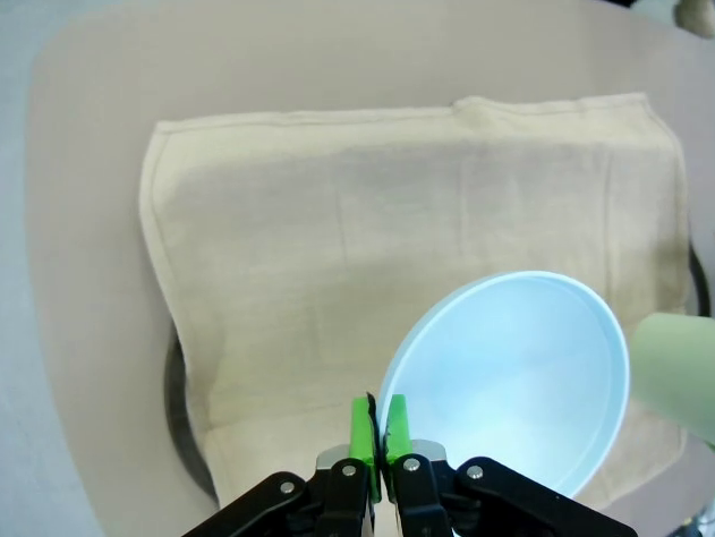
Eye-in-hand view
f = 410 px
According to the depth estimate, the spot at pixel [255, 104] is 9 in from the camera.
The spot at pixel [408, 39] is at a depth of 10 in.
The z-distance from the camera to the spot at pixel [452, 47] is 10 in.
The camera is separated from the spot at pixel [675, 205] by 12 in.
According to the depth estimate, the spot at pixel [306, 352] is 9 in from the camera.
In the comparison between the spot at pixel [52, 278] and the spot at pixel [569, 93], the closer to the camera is the spot at pixel [52, 278].
